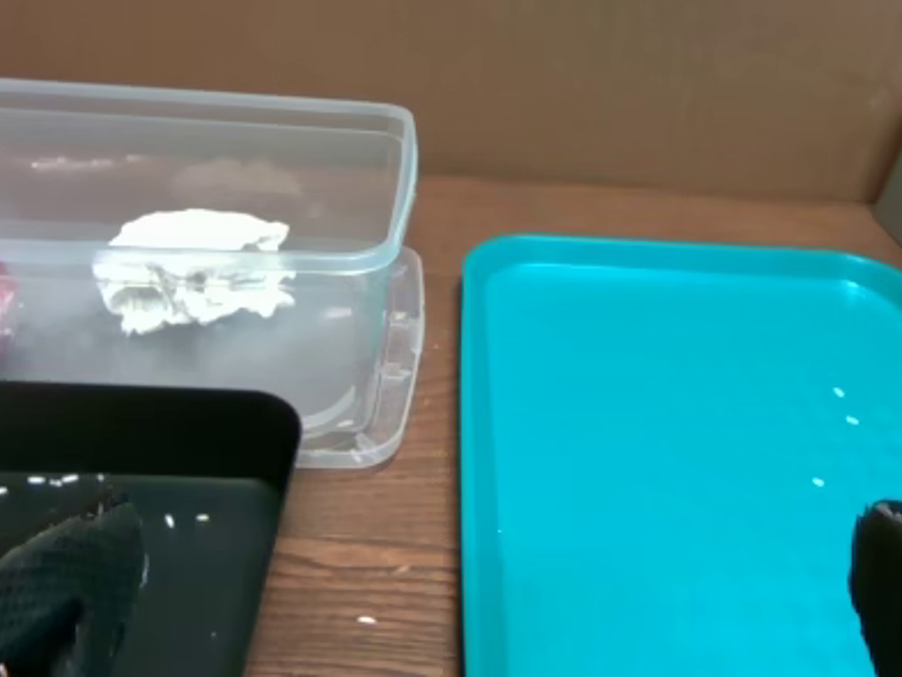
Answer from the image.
The fingertips would come level with the teal tray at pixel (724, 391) after a forward move of 253mm.
Measured left/right from the fingertips, the teal tray sits 118mm right.
